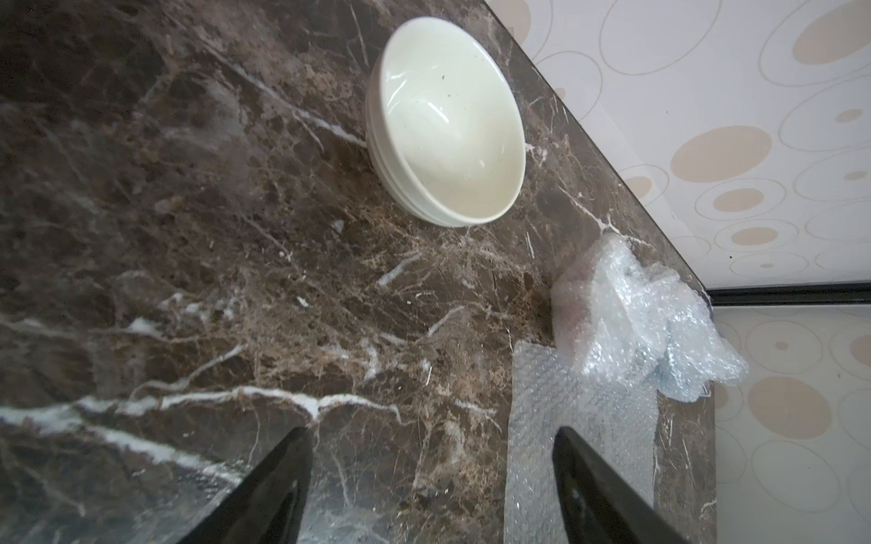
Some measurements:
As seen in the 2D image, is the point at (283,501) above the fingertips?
No
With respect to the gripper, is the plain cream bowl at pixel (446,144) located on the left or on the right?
Right
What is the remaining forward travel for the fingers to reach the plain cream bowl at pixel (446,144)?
18.8 centimetres
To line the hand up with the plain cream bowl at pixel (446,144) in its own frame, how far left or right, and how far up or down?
1.2 centimetres right, then 6.4 centimetres up
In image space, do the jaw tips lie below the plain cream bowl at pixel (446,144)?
Yes
